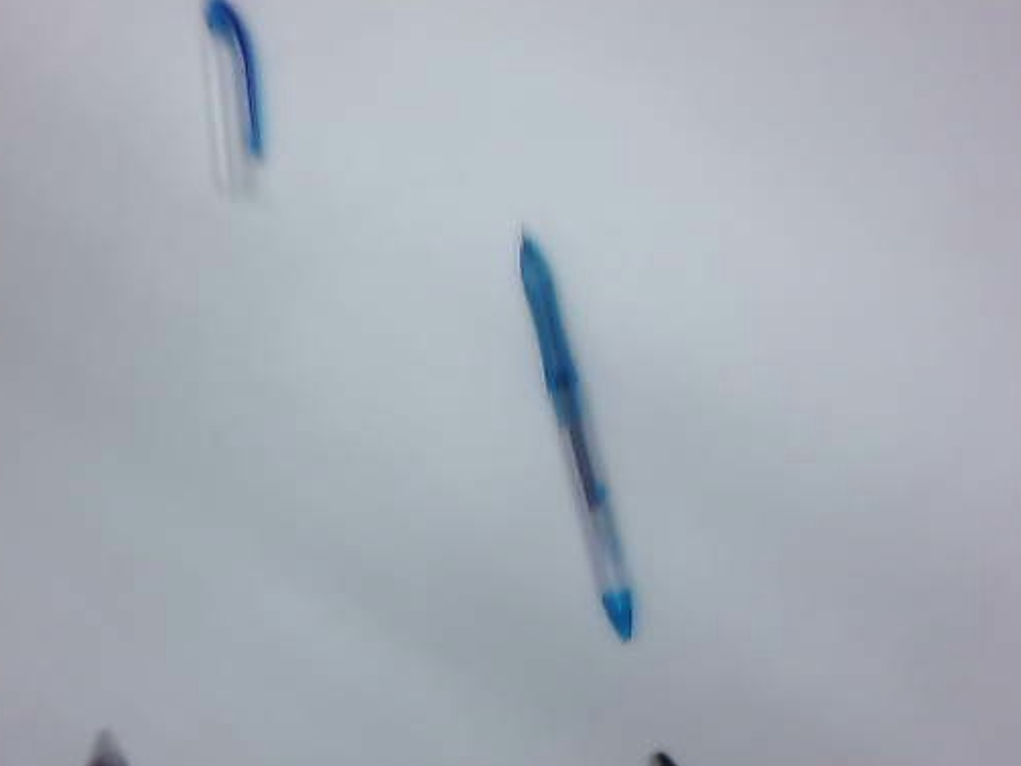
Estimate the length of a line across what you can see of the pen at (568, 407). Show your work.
True size ≈ 14.3 cm
Endpoints: (525, 232), (626, 638)
Size in pixels = √((626 - 525)² + (638 - 232)²) = 418 px
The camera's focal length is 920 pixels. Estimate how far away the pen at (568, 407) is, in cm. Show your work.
Distance from the camera = focal length × true size / size in pixels = 920 × 14.3 / 418 = 31.5 cm
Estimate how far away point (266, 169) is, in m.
0.322
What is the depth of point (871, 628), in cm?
30.6
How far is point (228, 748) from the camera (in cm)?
34.3
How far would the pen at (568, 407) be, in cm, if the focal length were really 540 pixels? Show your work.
Distance from the camera = focal length × true size / size in pixels = 540 × 14.3 / 418 = 18.5 cm
